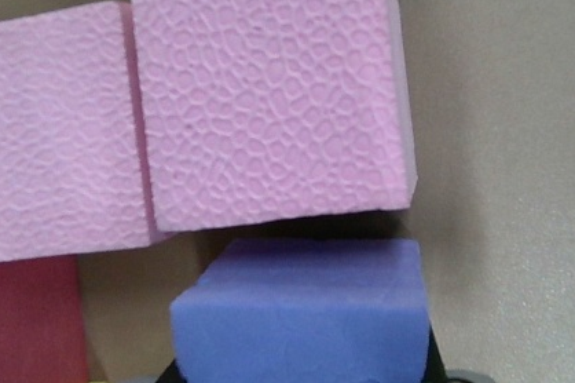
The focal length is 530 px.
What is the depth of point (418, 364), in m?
0.117
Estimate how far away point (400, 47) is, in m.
0.156
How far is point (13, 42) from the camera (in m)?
0.139
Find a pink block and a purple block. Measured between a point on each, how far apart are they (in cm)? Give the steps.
Pink block: at (271, 61), depth ≈ 12.2 cm
Purple block: at (301, 335), depth ≈ 11.8 cm
Difference across the image ≈ 6.2 cm
Depth difference = 12.2 − 11.8 = 0.4 cm
Distance = √(difference across the image² + depth difference²) = √(6.2² + 0.4²) = 6.2 cm
